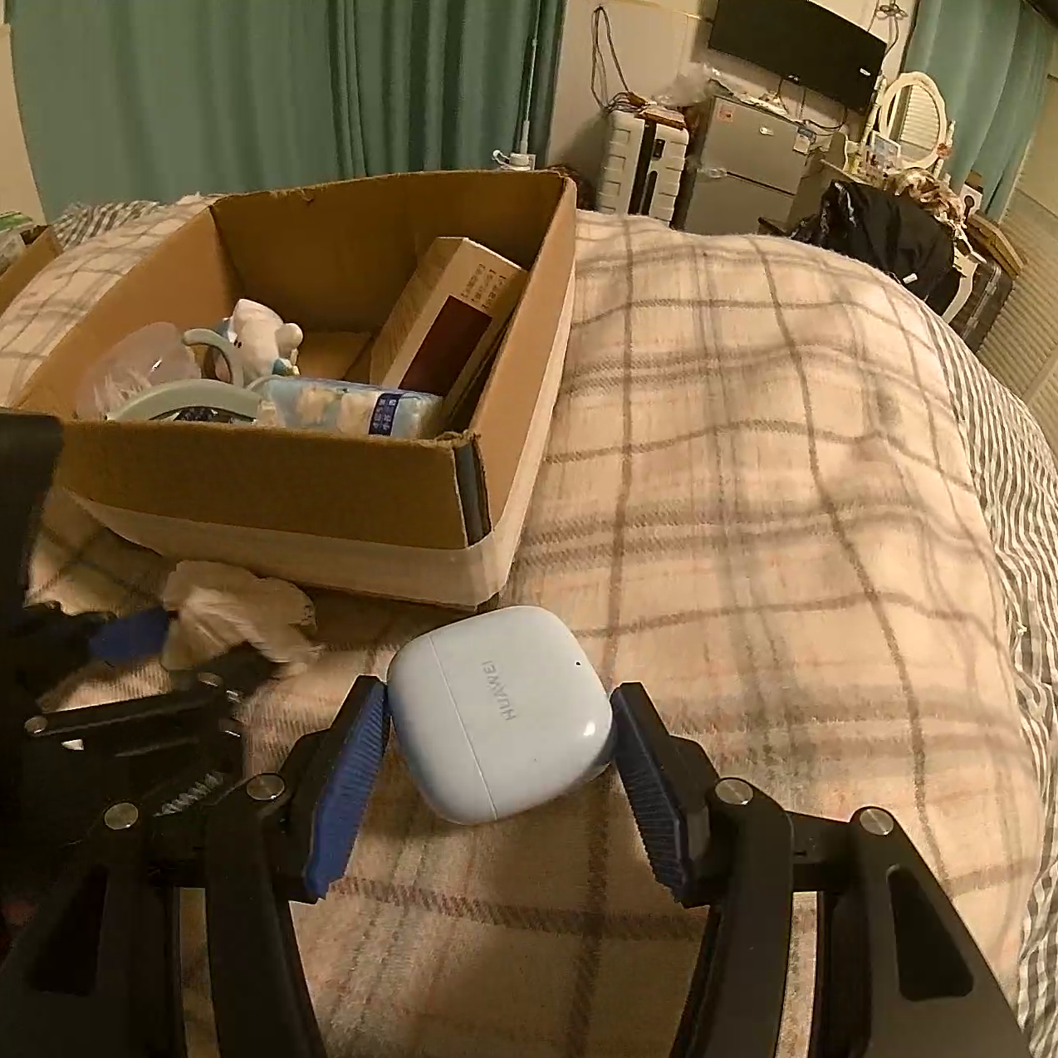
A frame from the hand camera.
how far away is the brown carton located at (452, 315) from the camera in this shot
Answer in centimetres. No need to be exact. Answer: 16 cm.
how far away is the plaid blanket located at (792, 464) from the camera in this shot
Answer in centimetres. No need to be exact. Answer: 20 cm.
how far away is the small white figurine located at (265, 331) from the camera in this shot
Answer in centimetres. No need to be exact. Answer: 24 cm.
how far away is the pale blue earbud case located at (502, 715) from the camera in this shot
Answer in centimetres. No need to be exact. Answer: 10 cm.
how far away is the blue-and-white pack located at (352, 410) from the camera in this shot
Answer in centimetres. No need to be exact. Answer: 16 cm.
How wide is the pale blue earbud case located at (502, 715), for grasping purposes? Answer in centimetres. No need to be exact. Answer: 5 cm.
